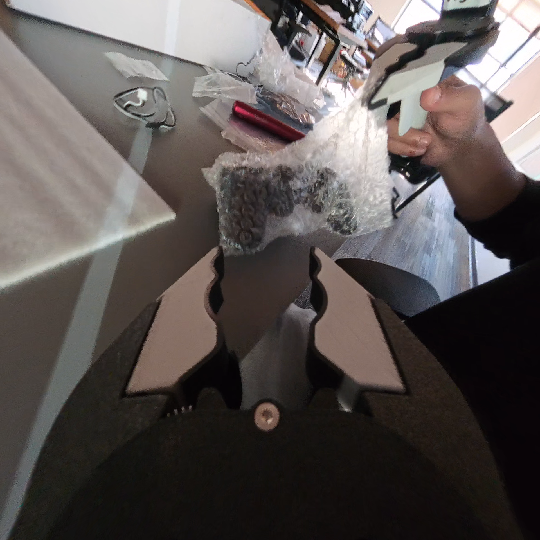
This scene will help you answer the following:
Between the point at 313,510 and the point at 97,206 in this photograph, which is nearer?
the point at 313,510

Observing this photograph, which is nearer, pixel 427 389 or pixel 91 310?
pixel 427 389

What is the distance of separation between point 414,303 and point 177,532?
40.3 centimetres

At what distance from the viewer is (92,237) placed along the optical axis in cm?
15.2

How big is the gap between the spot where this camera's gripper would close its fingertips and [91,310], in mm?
113

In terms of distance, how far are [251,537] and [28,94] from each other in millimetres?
312

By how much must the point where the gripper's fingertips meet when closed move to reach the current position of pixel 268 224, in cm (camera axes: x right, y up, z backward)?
(-0.2, 2.3, -3.4)

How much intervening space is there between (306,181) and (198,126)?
184 millimetres

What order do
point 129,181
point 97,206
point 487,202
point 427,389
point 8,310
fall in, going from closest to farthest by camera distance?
point 427,389 → point 8,310 → point 97,206 → point 129,181 → point 487,202

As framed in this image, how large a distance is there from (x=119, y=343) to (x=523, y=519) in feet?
0.731

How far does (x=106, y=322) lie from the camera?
13.3cm

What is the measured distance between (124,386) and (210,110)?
0.352m

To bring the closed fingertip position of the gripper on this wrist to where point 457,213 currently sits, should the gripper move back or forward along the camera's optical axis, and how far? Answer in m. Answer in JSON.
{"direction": "forward", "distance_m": 0.221}

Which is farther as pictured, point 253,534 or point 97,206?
point 97,206

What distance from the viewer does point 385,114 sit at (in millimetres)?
196

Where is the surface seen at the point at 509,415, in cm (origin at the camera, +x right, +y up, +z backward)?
(16.7, -10.1, -15.8)

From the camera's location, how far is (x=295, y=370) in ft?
0.595

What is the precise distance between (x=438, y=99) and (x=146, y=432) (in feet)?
1.042

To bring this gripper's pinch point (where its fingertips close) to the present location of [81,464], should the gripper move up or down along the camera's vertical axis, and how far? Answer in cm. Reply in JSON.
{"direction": "down", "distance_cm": 5.5}

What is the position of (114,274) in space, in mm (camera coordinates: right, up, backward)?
(-102, -3, -148)

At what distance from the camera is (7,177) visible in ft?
0.480

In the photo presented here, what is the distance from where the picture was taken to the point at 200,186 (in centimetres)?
22.7

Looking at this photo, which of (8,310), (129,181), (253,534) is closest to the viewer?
(253,534)

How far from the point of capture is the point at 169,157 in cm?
22.8

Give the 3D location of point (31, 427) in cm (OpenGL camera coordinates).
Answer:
(-10.6, -7.0, -10.1)

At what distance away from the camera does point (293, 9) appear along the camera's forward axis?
111.20 inches

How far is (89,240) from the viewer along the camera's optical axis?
15.0cm
